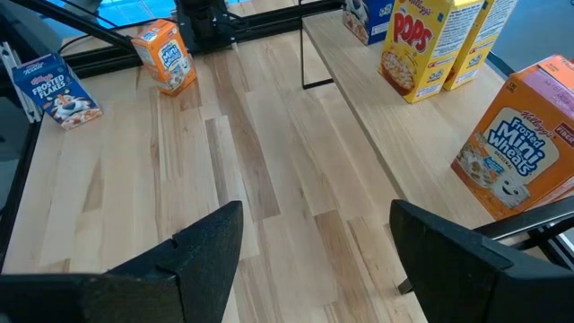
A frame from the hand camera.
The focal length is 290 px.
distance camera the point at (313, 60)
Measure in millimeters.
about 637 millimeters
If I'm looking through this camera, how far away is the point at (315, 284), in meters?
about 0.379 meters
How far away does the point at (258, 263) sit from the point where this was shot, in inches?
about 15.7 inches
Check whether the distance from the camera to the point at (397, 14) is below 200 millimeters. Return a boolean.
false
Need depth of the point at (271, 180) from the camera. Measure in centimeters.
about 47.2 centimeters
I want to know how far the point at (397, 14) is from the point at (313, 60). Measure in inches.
about 13.2 inches
